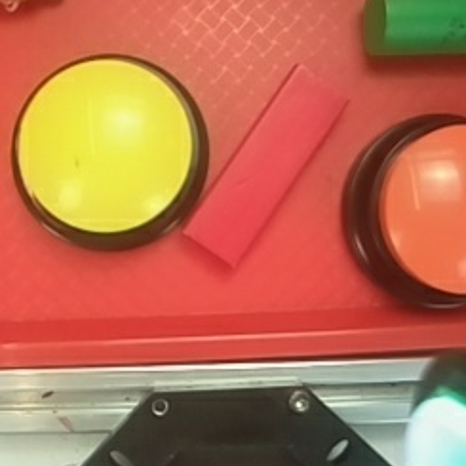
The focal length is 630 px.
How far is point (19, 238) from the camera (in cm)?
28.8
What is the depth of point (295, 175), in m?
0.28
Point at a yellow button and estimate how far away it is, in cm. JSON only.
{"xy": [109, 145], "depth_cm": 25.3}
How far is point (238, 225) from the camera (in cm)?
27.9
